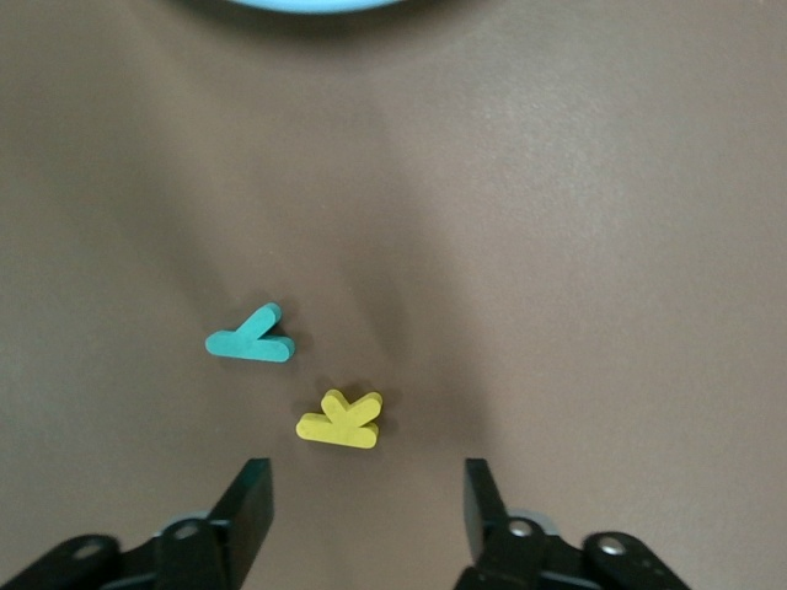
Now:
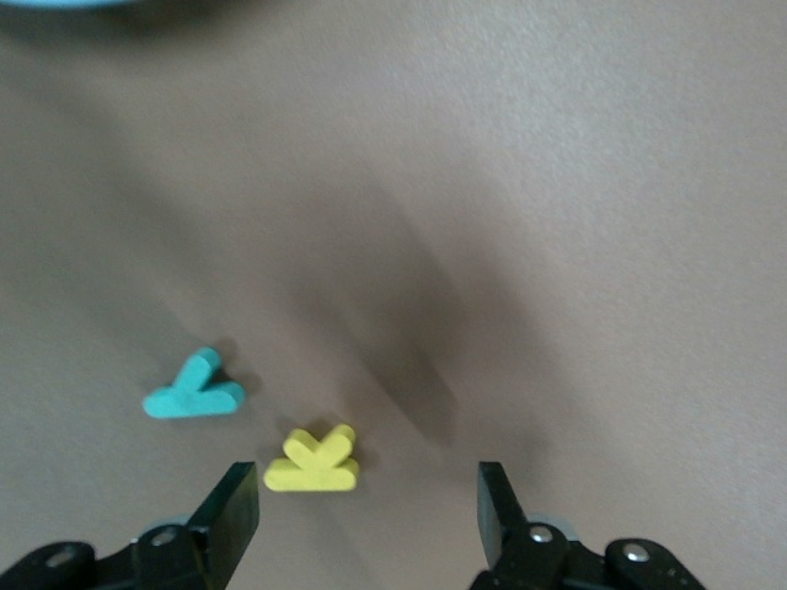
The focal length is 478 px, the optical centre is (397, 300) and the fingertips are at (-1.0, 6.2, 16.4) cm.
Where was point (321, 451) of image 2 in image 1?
[352, 411]
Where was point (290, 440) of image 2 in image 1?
[327, 396]
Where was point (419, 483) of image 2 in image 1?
[427, 454]
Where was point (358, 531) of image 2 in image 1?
[365, 489]
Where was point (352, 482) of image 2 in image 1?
[372, 442]
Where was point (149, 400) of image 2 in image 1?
[212, 339]
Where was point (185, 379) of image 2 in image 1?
[248, 326]
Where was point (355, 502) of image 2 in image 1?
[372, 460]
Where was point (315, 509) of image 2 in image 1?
[337, 460]
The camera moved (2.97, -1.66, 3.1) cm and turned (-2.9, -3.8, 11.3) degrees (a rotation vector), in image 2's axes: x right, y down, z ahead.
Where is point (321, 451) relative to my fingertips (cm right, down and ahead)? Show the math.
Match in image 1: (352, 411)
Lens distortion: small
With the camera's turn undone = (352, 411) rotated by (2.9, 3.8, -11.3) degrees = (404, 389)
Parallax in x = 404 - 321 = 83 px
Pixels from centre = 404 - 397 = 7 px
Depth = (focal length * move right - pixels from centre * move ahead) / parallax = (478 * 2.97 - 7 * 3.1) / 83 = (1419.66 - 21.7) / 83 = 1397.96 / 83 = 16.8 cm
Right of the camera = (x - centre x) * depth / focal length = (321 - 397) * 16.8 / 478 = -2.7 cm
Down from the camera = (y - centre y) * depth / focal length = (451 - 300) * 16.8 / 478 = 5.3 cm
From the fingertips = (right, down, depth) - fingertips = (-2.7, 5.3, 16.8) - (-1.0, 6.2, 16.4) = (-1.7, -0.9, 0.4) cm
Between the fingers? maybe
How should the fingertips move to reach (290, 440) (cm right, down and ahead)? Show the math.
Match in image 1: (327, 396)
Lens distortion: small
With the camera's turn undone = (327, 396) rotated by (2.9, 3.8, -11.3) degrees = (377, 379)
Parallax in x = 377 - 290 = 87 px
Pixels from centre = 377 - 397 = -20 px
Depth = (focal length * move right - pixels from centre * move ahead) / parallax = (478 * 2.97 - (-20) * 3.1) / 87 = (1419.66 - (-62)) / 87 = 1481.66 / 87 = 17.0 cm
Right of the camera = (x - centre x) * depth / focal length = (290 - 397) * 17.0 / 478 = -3.8 cm
Down from the camera = (y - centre y) * depth / focal length = (440 - 300) * 17.0 / 478 = 5.0 cm
From the fingertips = (right, down, depth) - fingertips = (-3.8, 5.0, 17.0) - (-1.0, 6.2, 16.4) = (-2.8, -1.2, 0.6) cm
Between the fingers? maybe
